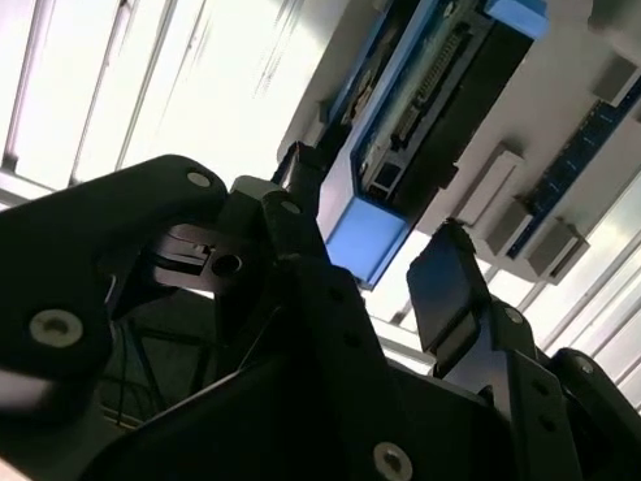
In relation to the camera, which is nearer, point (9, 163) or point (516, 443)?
point (516, 443)

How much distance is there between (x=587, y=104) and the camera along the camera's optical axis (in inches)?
11.84

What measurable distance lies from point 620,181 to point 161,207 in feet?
1.069

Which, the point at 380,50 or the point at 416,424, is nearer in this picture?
the point at 416,424

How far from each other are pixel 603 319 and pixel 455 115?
0.310m

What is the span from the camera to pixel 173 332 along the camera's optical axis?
1.405 m

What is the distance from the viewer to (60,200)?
8.3cm

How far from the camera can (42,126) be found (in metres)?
0.317

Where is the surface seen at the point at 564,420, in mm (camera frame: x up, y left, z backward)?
(-31, -42, -87)

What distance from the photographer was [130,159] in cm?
32.8

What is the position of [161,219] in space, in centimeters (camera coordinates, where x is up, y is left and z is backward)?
(0.4, 2.8, -9.2)

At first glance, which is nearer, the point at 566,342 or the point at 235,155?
the point at 235,155

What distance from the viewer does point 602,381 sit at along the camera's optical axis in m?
0.110

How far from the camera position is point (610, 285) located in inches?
14.66

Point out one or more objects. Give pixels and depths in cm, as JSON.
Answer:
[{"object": "disk", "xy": [433, 102], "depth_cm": 15.3}]

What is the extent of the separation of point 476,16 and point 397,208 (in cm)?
6.1

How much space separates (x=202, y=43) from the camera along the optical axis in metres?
0.294

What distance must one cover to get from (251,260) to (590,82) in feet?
0.896
